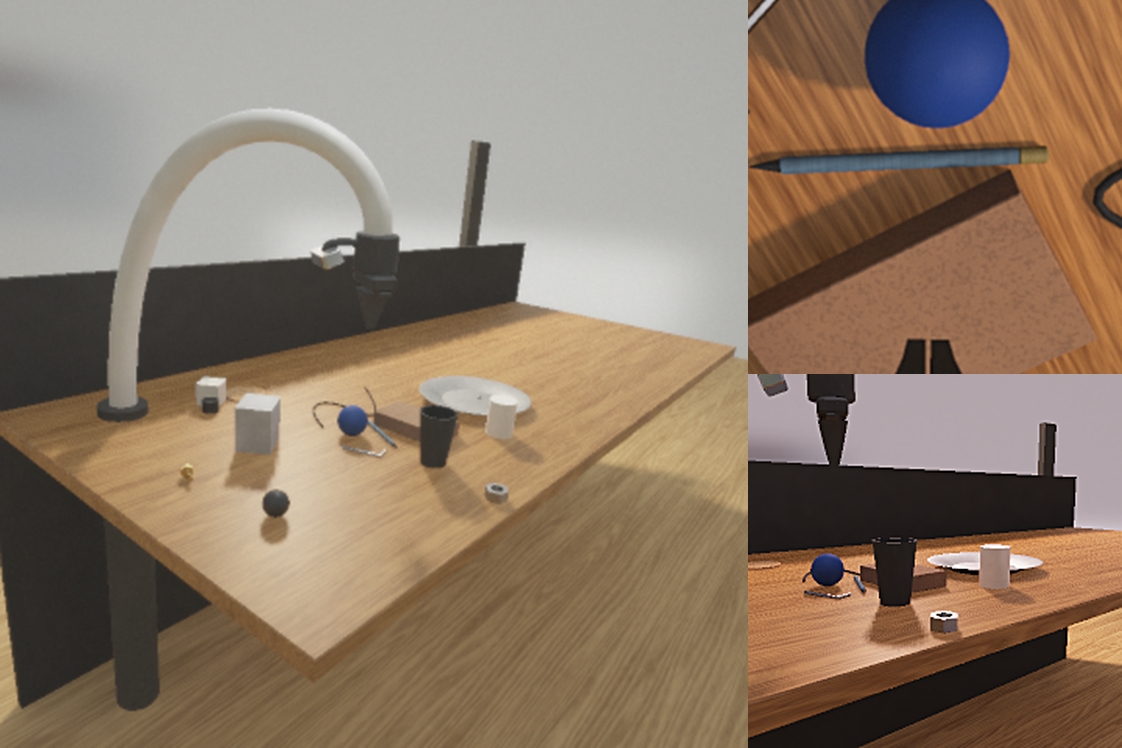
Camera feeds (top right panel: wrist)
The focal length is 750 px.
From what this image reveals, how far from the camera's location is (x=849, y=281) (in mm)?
329

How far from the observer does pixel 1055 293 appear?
336 millimetres

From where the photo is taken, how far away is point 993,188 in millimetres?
333

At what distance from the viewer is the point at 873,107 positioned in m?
0.328

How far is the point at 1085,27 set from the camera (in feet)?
1.046

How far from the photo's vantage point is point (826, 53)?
12.49 inches

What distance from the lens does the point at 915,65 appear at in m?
0.265
